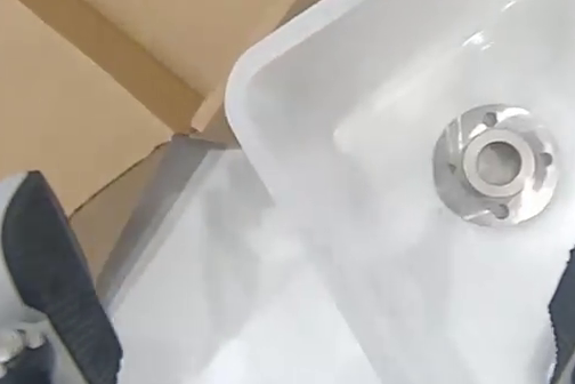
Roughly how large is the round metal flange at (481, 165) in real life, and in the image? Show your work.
Physical span ≈ 5.3 cm
Edge pixels: (432, 165), (556, 165)
Apparent span = 556 − 432 = 124 px
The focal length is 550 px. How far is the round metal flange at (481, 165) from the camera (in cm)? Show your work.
Distance from the camera = focal length × physical span / apparent span = 550 × 5.3 / 124 = 23.5 cm
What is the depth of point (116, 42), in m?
0.265
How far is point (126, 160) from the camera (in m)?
0.222
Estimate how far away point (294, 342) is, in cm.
26.7
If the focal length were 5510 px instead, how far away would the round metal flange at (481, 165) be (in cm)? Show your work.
Distance from the camera = focal length × physical span / apparent span = 5510 × 5.3 / 124 = 235.5 cm
